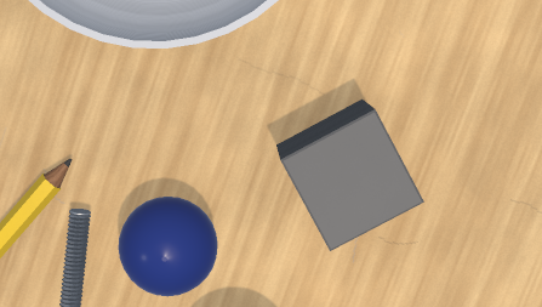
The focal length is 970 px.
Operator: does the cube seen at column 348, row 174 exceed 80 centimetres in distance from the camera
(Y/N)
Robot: N
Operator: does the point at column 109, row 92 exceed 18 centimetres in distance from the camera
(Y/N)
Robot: Y
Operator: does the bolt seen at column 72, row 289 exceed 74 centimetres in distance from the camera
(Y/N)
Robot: N
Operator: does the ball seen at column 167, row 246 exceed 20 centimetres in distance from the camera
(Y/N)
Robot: Y
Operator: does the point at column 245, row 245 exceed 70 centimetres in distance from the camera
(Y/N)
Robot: N
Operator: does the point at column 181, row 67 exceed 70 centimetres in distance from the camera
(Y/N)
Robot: N
